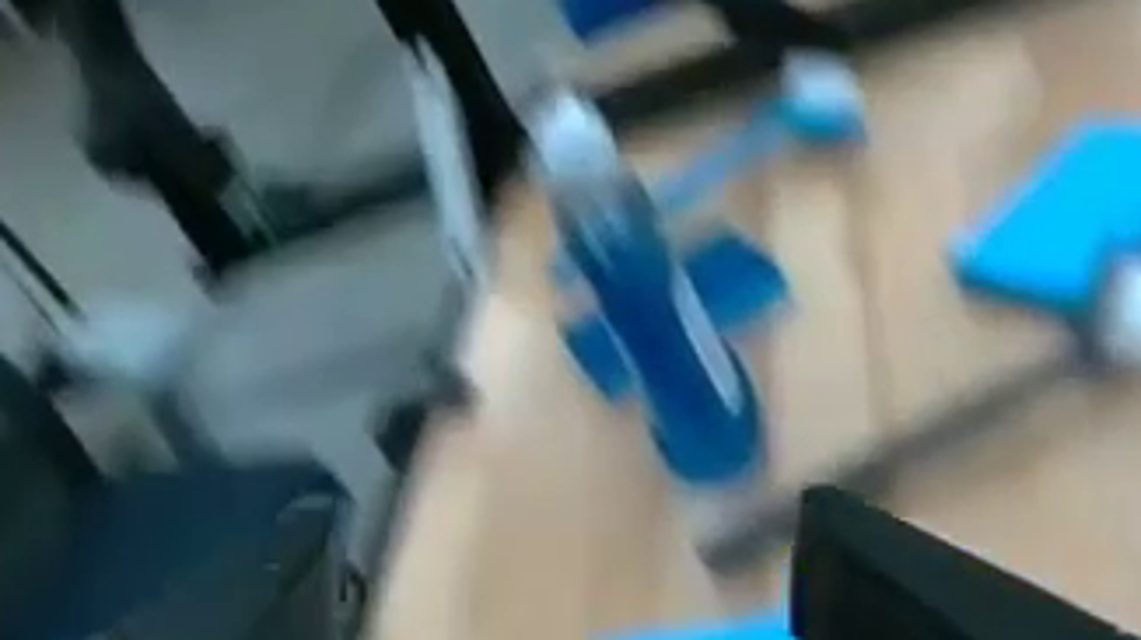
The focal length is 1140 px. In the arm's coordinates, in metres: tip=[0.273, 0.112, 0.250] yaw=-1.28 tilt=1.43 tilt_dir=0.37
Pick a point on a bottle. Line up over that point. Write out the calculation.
Bottle: at (691, 372)
Going straight down, the gripper lands: below the picture
Gap right in the picture: about -0.010 m
Gap up in the picture: about 0.299 m
Picture right, in the arm's axes = (cos(yaw), sin(yaw)) = (cos(-1.28), sin(-1.28)) = (0.287, -0.958)
Picture up, in the arm's axes = (-sin(yaw), cos(yaw)) = (0.958, 0.287)
Move = gap right * picture right + gap up * picture up = -0.010 * (0.287, -0.958) + 0.299 * (0.958, 0.287) = (0.284, 0.095) m
Target = tip + move = (0.273, 0.112) + (0.284, 0.095) = (0.557, 0.207) m
Distance to move = sqrt(0.284^2 + 0.095^2) = 0.299 m
Lined up already (within 0.02 m)? 0.299 >= 0.02, so no
